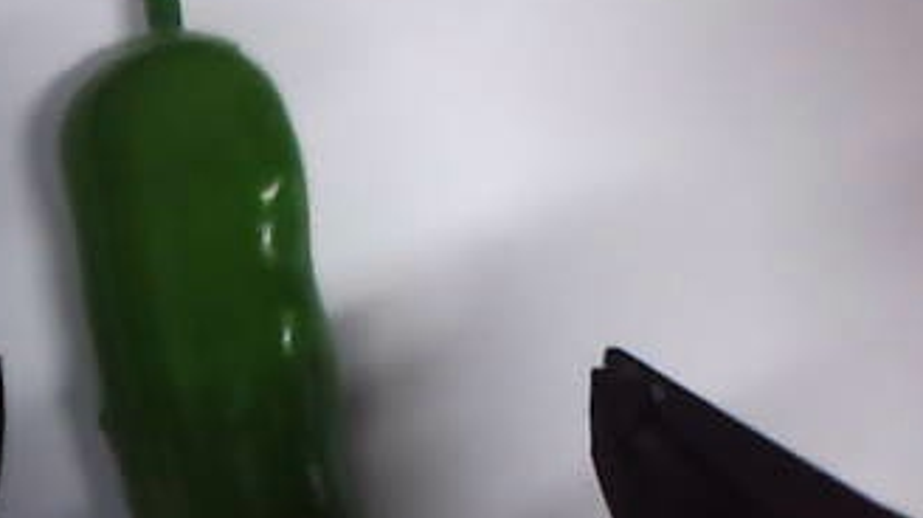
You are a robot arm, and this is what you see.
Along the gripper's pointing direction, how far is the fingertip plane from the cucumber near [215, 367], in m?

Roughly 0.028 meters.

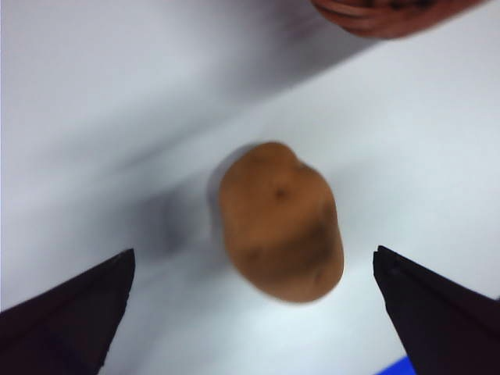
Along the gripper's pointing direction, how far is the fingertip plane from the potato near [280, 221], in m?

Roughly 0.055 meters.

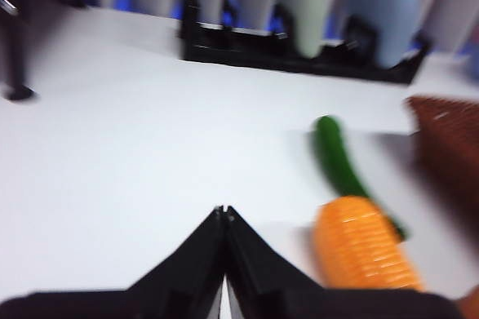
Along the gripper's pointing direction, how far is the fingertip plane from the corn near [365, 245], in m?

Roughly 0.080 meters.

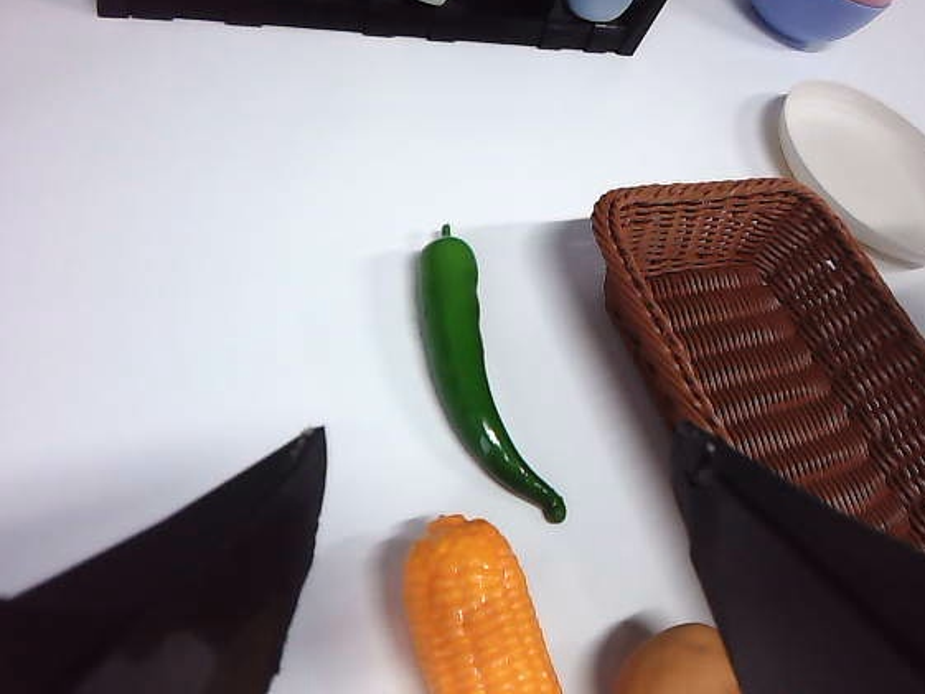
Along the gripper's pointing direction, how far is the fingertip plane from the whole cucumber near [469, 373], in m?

Roughly 0.227 meters.

